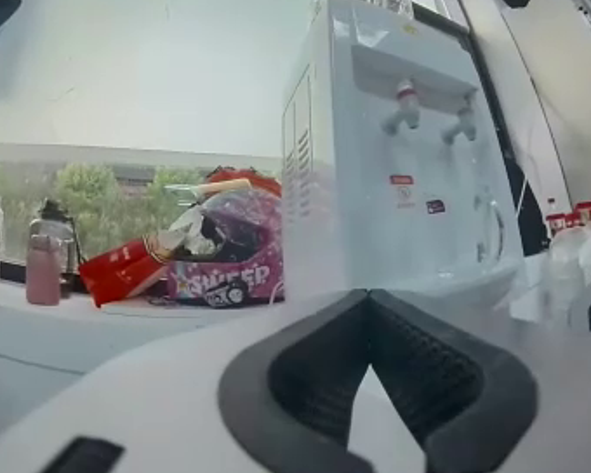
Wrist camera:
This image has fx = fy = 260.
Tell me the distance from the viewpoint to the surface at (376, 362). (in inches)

4.2

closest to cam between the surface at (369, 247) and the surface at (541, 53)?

surface at (369, 247)

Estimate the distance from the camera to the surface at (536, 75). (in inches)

31.9

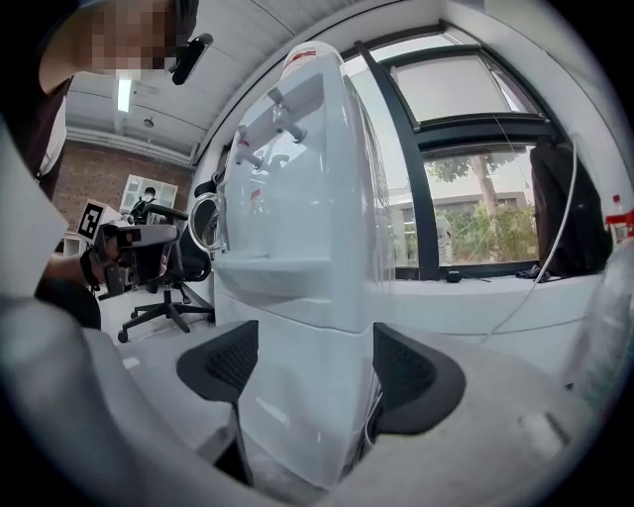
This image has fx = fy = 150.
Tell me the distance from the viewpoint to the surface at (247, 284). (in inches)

6.5

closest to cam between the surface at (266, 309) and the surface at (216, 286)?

surface at (266, 309)

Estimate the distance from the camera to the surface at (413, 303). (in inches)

11.9

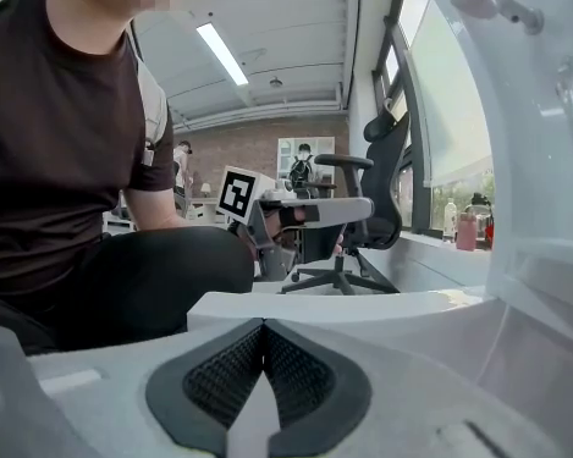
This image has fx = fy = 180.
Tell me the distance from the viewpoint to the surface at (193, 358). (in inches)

2.5

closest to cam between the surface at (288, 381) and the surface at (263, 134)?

surface at (288, 381)

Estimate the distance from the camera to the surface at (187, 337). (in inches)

3.1

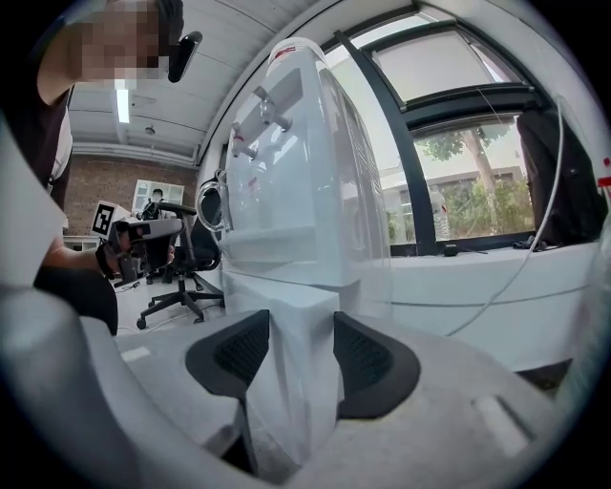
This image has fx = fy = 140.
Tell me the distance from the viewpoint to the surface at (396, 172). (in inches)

22.4

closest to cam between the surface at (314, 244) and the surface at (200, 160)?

surface at (314, 244)

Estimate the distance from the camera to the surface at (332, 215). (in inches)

4.9

